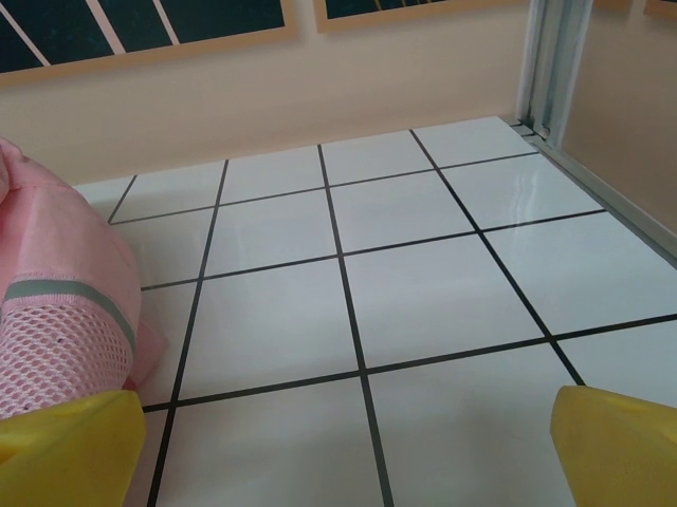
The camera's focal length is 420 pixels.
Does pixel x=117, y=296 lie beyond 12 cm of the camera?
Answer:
Yes
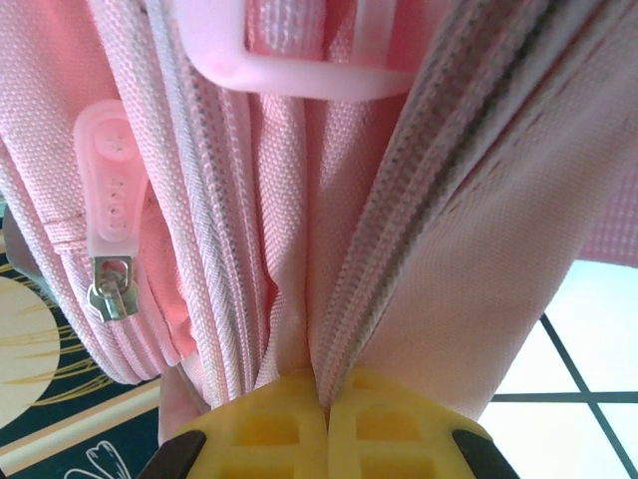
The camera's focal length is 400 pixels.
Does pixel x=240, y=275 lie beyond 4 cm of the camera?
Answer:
Yes
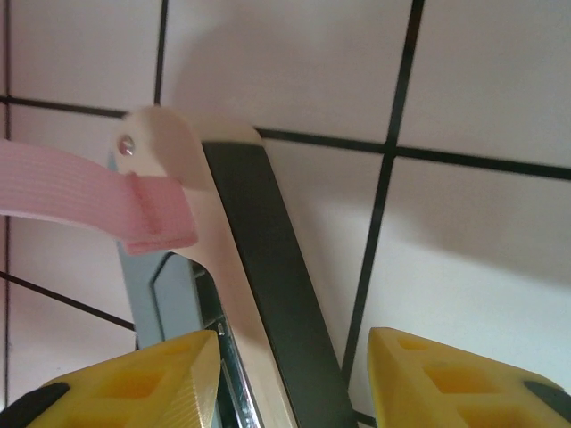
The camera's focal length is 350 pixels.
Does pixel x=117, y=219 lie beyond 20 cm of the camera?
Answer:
No
